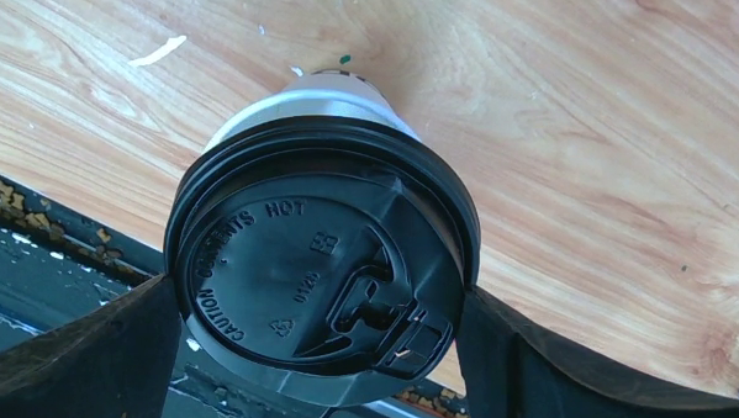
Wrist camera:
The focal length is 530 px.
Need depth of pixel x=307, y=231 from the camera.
12.8 cm.
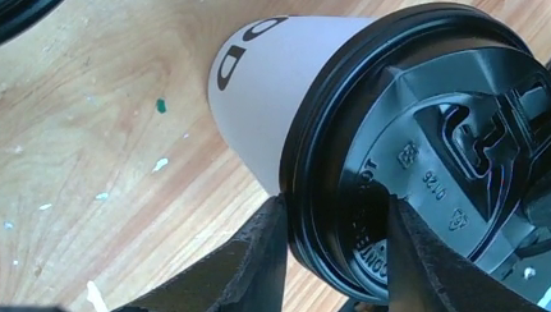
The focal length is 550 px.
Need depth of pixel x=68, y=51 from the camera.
21.3 cm.
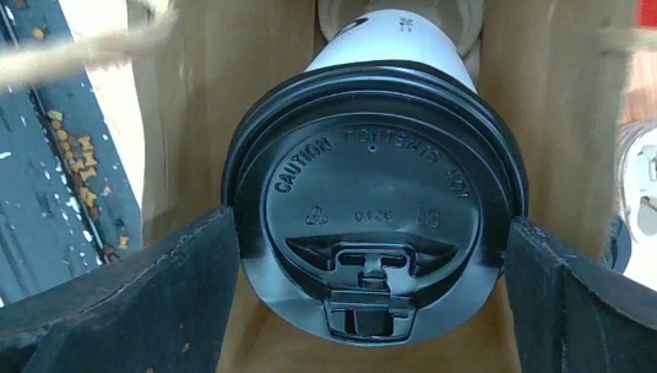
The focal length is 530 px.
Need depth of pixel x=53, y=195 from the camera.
36.7 cm.
